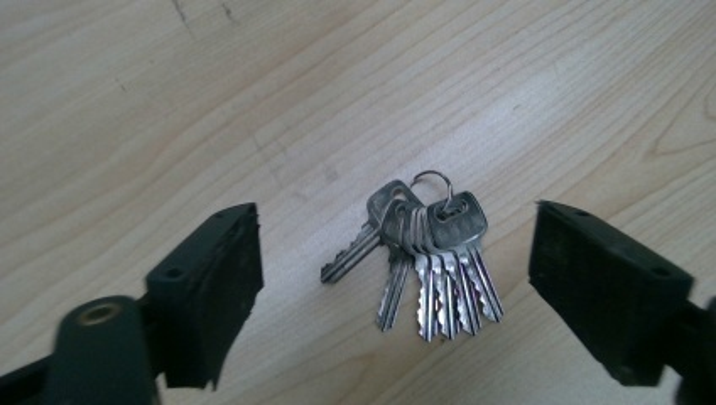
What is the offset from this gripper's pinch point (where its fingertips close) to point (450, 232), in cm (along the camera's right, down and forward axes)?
(2.7, 0.4, 3.4)

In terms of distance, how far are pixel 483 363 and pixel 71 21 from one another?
25.5cm

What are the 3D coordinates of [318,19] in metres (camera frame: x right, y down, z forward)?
(-0.019, -0.089, 0.177)

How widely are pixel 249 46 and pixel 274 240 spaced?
3.77 inches

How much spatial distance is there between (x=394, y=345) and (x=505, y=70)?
12.8 cm

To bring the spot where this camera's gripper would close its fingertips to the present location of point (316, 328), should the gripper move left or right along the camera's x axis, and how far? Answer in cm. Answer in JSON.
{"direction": "left", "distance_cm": 2.6}

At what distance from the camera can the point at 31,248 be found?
6.45 inches

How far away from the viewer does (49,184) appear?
0.170m

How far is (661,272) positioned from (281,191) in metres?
0.130

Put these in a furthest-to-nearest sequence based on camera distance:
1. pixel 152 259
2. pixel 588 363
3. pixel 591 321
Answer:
pixel 152 259 > pixel 588 363 > pixel 591 321

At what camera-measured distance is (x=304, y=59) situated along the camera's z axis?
0.567ft

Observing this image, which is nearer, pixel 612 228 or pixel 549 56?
pixel 612 228

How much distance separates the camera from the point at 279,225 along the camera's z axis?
0.515ft

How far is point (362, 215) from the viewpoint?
0.508ft

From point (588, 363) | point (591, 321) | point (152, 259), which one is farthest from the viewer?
point (152, 259)

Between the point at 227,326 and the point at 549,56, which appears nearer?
the point at 227,326

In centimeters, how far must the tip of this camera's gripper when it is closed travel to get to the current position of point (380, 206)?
4.0

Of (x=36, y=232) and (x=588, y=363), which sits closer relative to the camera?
(x=588, y=363)

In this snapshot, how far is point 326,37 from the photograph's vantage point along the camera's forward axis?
0.572 ft

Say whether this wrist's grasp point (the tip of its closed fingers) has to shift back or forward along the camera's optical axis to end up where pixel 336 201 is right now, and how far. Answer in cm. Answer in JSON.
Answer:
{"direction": "forward", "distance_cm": 4.3}

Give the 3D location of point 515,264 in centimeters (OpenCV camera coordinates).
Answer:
(6.3, 2.4, 14.5)

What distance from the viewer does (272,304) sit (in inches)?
5.92

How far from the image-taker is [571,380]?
0.135 metres

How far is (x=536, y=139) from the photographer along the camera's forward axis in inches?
6.11

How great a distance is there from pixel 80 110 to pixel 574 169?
0.229 metres

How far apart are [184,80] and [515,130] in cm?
15.5

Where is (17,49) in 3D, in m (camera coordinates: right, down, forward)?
(-0.175, -0.079, 0.187)
